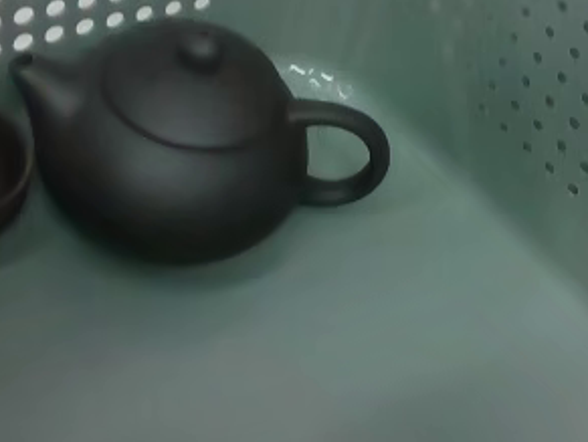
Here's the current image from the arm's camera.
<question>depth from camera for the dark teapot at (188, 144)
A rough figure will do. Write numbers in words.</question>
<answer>thirty-four centimetres</answer>
